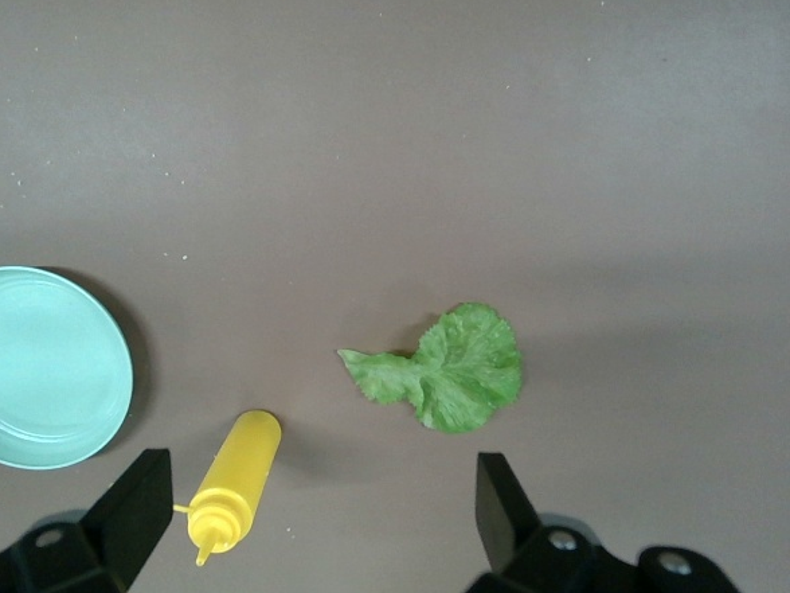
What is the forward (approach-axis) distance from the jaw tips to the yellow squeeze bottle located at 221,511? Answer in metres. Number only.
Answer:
0.188
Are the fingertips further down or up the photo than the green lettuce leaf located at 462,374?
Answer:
Down.
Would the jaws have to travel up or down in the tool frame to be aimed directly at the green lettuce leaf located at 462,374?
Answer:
down
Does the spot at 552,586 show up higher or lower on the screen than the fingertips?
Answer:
Lower.
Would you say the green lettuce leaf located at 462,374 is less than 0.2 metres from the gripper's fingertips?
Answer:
No.
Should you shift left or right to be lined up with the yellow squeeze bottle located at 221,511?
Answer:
left
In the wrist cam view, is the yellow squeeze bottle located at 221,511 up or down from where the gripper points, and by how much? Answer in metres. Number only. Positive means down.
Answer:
0.130
